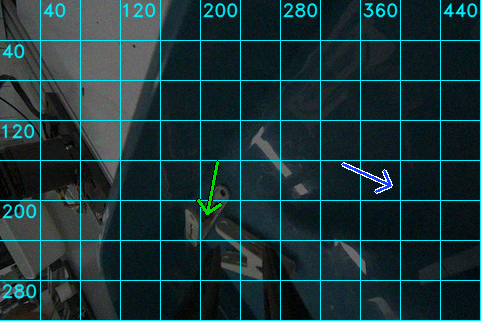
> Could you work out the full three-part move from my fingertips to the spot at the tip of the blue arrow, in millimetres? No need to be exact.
Right by 61 millimetres; up by 39 millimetres; forward by 3 millimetres.
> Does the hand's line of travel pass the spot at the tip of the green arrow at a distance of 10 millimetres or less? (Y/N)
N.
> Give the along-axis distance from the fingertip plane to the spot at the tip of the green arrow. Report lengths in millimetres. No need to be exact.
~38 millimetres.
